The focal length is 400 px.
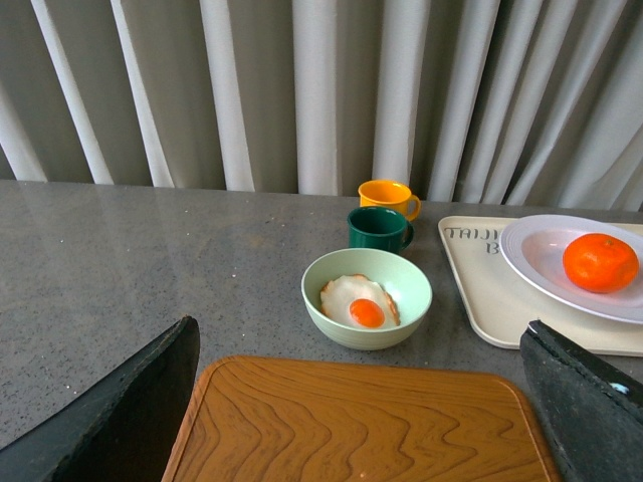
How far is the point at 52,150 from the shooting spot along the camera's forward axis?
28.74 inches

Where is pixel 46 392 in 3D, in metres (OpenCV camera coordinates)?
(-0.246, 0.130, 0.356)

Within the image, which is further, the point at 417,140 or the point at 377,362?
the point at 417,140

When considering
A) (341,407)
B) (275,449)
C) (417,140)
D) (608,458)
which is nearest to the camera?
(608,458)

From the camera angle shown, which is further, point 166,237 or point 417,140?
point 417,140

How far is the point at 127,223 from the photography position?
621mm

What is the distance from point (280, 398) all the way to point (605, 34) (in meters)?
0.60

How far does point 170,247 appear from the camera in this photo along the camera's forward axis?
0.56 metres

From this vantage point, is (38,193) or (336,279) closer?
(336,279)

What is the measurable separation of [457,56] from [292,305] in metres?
0.42

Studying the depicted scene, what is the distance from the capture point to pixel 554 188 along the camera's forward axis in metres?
0.69

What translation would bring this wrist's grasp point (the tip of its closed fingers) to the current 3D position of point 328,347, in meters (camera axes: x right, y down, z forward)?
(-0.002, 0.079, 0.297)

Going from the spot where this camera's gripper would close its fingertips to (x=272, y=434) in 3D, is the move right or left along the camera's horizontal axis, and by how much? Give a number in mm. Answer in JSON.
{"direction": "left", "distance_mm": 46}

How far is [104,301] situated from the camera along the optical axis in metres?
0.46

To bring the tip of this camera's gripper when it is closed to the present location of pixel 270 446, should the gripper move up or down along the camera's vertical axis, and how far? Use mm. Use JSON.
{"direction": "down", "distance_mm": 131}

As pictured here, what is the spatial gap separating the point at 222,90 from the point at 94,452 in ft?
2.02

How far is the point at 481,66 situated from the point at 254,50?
32.4cm

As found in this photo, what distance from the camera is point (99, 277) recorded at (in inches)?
19.76

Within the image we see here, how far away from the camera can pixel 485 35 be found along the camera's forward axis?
1.731 ft

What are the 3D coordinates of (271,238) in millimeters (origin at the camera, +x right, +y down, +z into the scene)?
(-71, -12, 581)

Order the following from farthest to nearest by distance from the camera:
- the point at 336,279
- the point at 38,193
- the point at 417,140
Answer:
the point at 38,193
the point at 417,140
the point at 336,279

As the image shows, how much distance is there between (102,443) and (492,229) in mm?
614

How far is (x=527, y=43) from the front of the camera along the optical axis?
0.53 meters

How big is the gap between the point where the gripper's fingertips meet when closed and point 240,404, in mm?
268

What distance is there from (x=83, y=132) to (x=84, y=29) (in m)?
0.16

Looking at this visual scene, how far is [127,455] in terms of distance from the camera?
0.07 metres

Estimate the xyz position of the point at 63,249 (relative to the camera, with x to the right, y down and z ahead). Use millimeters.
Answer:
(-360, 4, 556)
